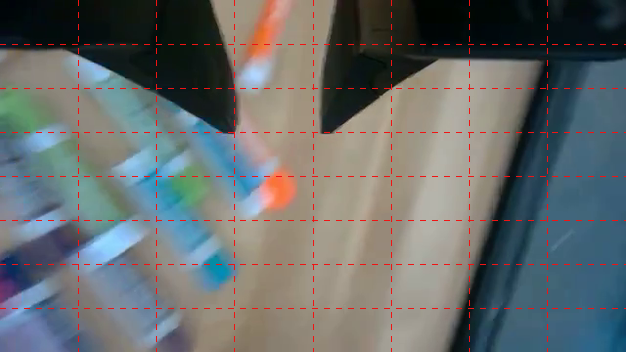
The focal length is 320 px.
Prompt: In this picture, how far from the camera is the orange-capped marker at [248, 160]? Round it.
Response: 25 cm.

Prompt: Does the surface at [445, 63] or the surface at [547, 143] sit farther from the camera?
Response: The surface at [547, 143].

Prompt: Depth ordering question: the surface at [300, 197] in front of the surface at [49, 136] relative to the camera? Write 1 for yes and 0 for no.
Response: 0

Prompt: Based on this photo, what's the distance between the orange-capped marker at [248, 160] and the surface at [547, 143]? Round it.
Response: 30 cm.

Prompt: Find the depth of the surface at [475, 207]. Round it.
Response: 33 cm.

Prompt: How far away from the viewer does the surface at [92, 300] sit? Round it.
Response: 24 cm.

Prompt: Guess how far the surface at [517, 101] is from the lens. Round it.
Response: 31 cm.

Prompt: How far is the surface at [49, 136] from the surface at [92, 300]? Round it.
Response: 13 cm.

